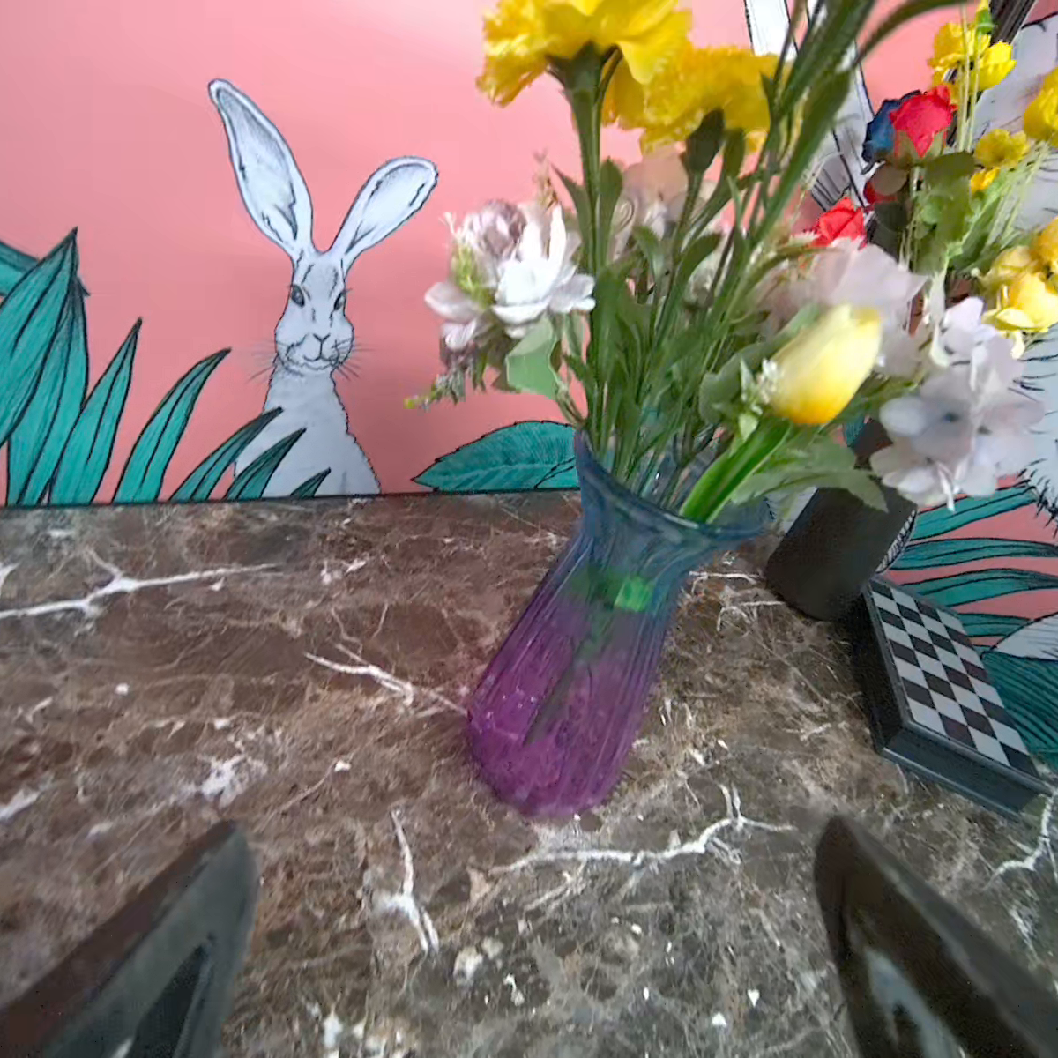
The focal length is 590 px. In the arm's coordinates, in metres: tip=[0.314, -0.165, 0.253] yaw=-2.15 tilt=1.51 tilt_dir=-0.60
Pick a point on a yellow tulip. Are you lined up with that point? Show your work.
Yellow tulip: pixel (823, 366)
Going straight down, the gripper lands: below the picture
Offset right in the picture ~ 0.097 m
Offset up in the picture ~ 0.158 m
Picture right, in the arm's axes = (cos(yaw), sin(yaw)) = (cos(-2.15), sin(-2.15)) = (-0.547, -0.837)
Picture up, in the arm's axes = (-sin(yaw), cos(yaw)) = (0.837, -0.547)
Move = offset right * picture right + offset up * picture up = 0.097 * (-0.547, -0.837) + 0.158 * (0.837, -0.547) = (0.079, -0.168) m
Target = tip + move = (0.314, -0.165) + (0.079, -0.168) = (0.393, -0.333) m
Distance to move = sqrt(0.079**2 + (-0.168)**2) = 0.186 m
Lined up (within 0.02 m)? 0.186 >= 0.02, so no
